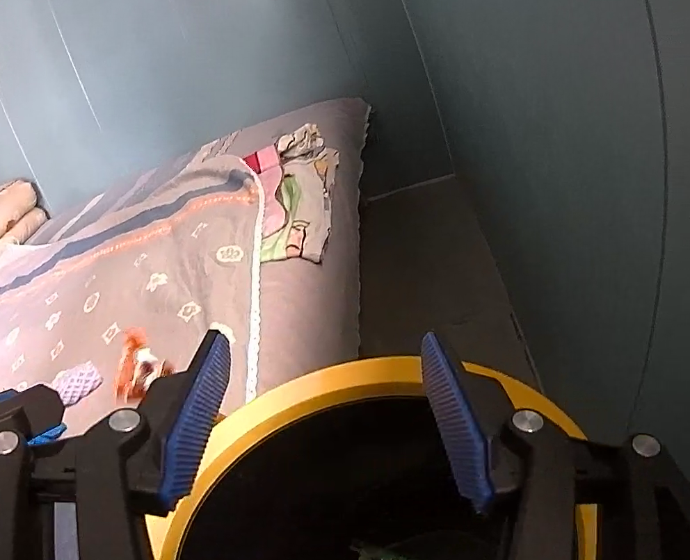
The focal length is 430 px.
### 0.9 m — is point (295, 62) closer than that to the camera? Answer yes or no.
No.

### Check if point (195, 95) is closer to camera than point (636, 298). Answer yes or no.
No.

### Which is at less depth: point (26, 143) or point (223, 2)?
point (223, 2)

### Taking depth into account, what's the distance between point (26, 143) and point (295, 62) in metres? Number only.
1.54

### Tell me if point (437, 199) is beyond 2 m from the camera. Answer yes or no.
No.

